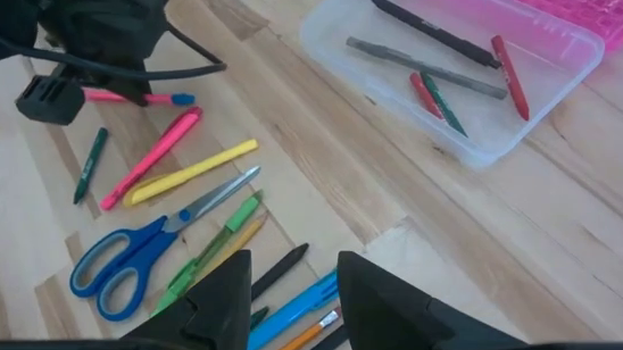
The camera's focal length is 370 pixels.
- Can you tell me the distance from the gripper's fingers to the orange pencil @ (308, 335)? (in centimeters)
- 18.4 cm
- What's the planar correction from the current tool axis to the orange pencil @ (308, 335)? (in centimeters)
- right: 2.5 cm / down: 13.2 cm
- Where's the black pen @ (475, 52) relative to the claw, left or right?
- right
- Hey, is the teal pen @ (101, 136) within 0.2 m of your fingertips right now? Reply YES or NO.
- NO
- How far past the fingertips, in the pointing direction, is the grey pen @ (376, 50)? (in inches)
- 11.5 in
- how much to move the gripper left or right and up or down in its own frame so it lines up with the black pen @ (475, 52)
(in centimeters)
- right: 18.1 cm / up: 6.5 cm
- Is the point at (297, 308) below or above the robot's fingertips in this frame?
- below
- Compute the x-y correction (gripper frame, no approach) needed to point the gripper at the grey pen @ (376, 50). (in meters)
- right: 0.102 m / up: 0.068 m
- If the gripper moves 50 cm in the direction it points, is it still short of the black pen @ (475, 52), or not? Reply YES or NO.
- NO
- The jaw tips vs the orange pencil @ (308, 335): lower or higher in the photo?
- higher
